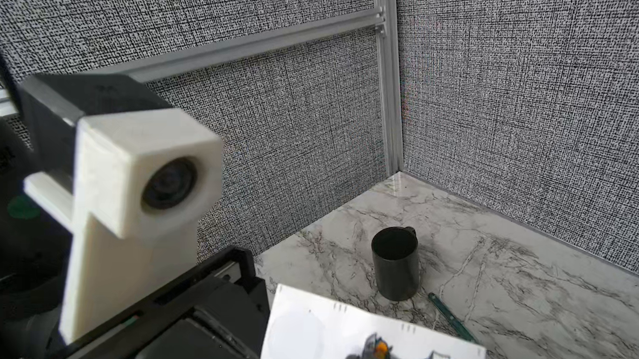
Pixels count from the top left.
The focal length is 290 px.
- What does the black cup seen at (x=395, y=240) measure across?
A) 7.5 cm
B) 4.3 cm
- A) 7.5 cm
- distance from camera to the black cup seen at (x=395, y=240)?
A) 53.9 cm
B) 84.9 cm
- A) 53.9 cm
